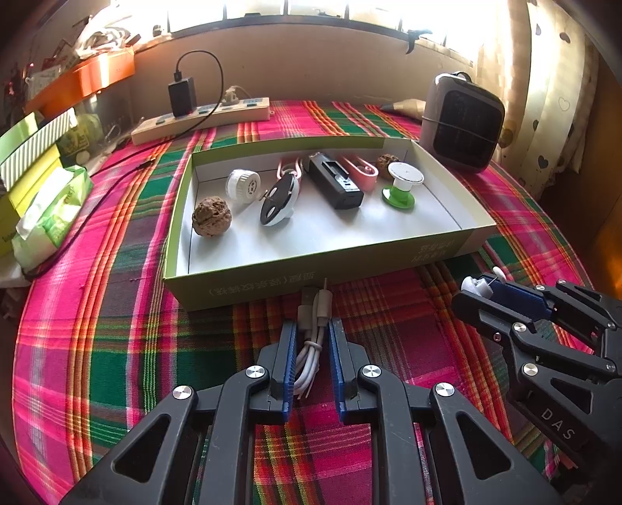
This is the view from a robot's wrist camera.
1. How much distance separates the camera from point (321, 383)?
11.5 cm from the camera.
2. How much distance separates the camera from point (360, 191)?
18.5 cm from the camera.
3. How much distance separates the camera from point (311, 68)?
41.8 cm from the camera.
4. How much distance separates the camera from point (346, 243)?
17.4 cm from the camera.
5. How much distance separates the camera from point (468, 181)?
26.1 cm from the camera.
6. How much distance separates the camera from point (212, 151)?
19.1 cm from the camera.
